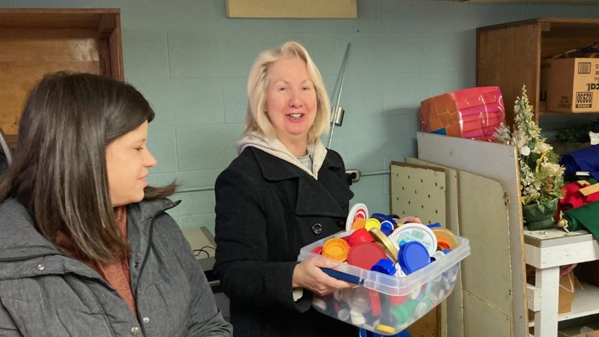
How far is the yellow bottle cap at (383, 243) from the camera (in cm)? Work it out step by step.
Opposite edges: (372, 228), (397, 260)
Real span ≈ 9.4 cm
Span in the image = sqrt((397 - 372)^2 + (260 - 228)^2) = 41 px
Focal length ≈ 560 px
Depth = focal length * real span / span in the image = 560 * 9.4 / 41 = 128.4 cm
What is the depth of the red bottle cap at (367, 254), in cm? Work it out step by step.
Opposite edges: (347, 256), (386, 255)
Real span ≈ 9.0 cm
Span in the image = sqrt((386 - 347)^2 + (256 - 255)^2) = 39 px
Depth = focal length * real span / span in the image = 560 * 9.0 / 39 = 129.2 cm
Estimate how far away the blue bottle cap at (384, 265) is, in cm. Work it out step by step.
Opposite edges: (370, 269), (396, 269)
Real span ≈ 5.8 cm
Span in the image = 396 - 370 = 26 px
Depth = focal length * real span / span in the image = 560 * 5.8 / 26 = 124.9 cm
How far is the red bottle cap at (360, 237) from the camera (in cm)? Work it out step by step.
Opposite edges: (347, 241), (372, 235)
Real span ≈ 6.1 cm
Span in the image = sqrt((372 - 347)^2 + (241 - 235)^2) = 26 px
Depth = focal length * real span / span in the image = 560 * 6.1 / 26 = 131.4 cm
